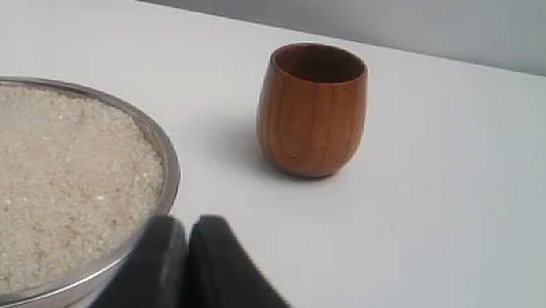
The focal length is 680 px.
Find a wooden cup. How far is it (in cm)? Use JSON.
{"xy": [310, 109], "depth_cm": 43.6}
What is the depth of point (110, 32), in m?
0.670
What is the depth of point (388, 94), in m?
0.596
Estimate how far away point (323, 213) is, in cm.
44.1
